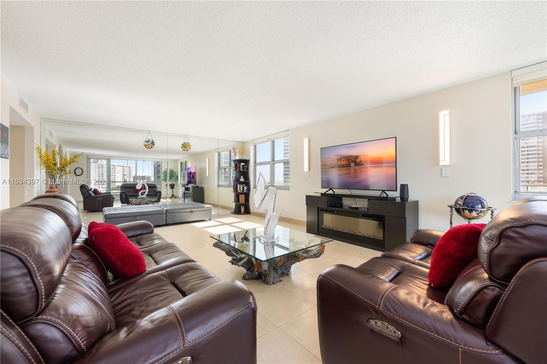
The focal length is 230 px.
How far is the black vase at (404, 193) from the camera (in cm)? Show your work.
Opposite edges: (403, 183), (404, 201)
Physical size ≈ 27.3 cm
Size in pixels = √((404 − 403)² + (201 − 183)²) = 18 px
Depth = focal length × physical size / size in pixels = 230 × 27.3 / 18 = 348.8 cm
